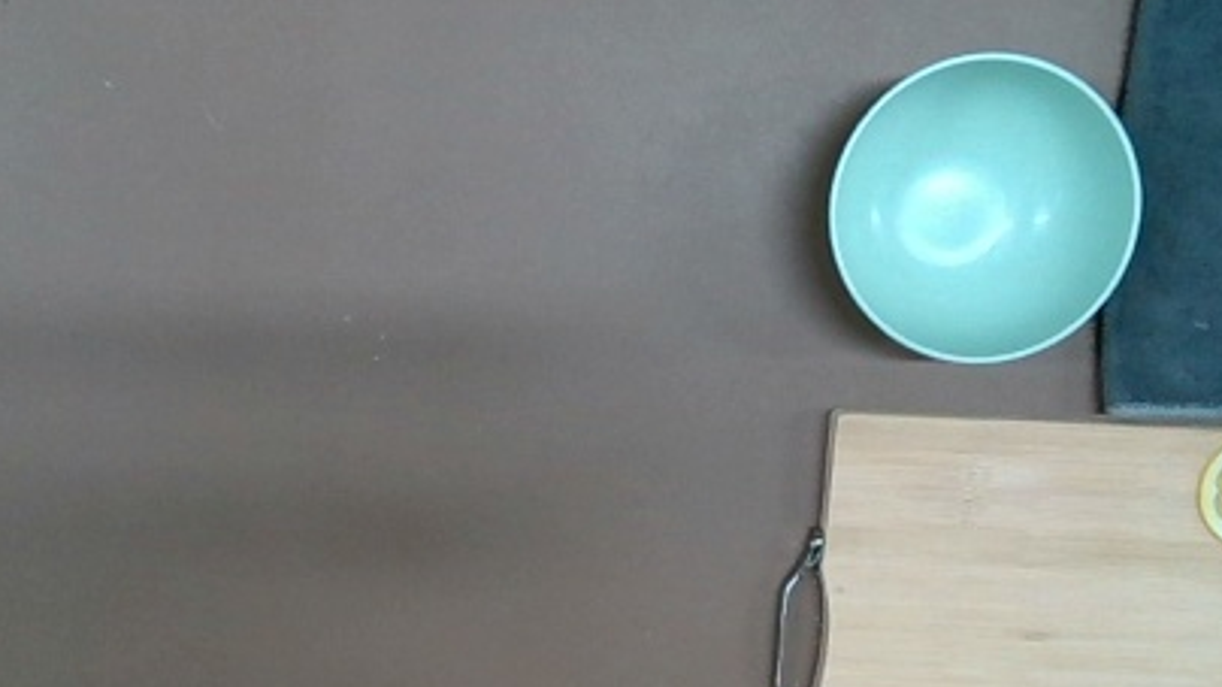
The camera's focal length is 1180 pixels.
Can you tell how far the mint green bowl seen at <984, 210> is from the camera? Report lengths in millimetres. ~546 millimetres
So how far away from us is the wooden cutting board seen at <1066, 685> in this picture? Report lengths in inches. ~22.7 inches
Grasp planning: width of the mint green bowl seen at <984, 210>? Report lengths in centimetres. ~13.2 centimetres
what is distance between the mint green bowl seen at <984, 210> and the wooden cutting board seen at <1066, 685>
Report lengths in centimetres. ~23.8 centimetres
